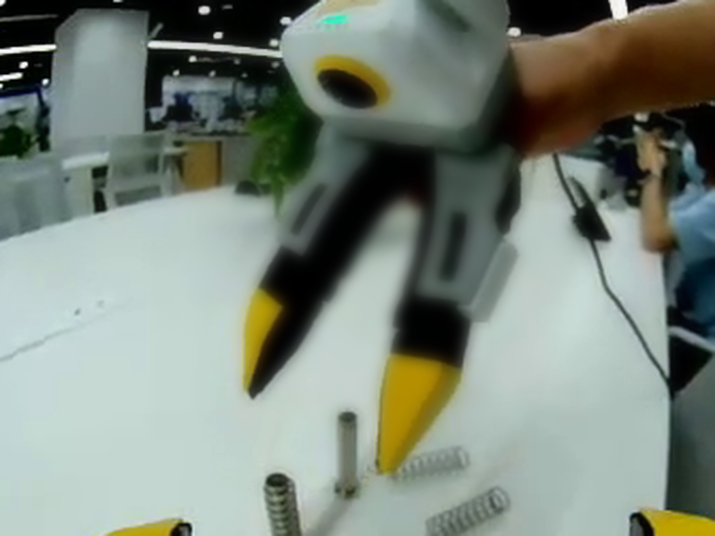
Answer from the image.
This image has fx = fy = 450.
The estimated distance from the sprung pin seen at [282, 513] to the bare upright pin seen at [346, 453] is 60 mm.
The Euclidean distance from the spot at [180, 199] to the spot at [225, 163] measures 3645 mm.
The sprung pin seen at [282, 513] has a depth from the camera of 191 mm.
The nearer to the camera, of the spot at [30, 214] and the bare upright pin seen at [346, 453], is the bare upright pin seen at [346, 453].
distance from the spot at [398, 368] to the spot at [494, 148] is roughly 92 mm
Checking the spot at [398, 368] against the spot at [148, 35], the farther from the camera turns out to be the spot at [148, 35].
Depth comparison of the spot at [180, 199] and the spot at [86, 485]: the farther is the spot at [180, 199].
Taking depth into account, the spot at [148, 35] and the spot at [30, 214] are 5067 mm apart.
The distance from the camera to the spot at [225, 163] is 4536 mm.
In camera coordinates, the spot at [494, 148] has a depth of 165 mm.
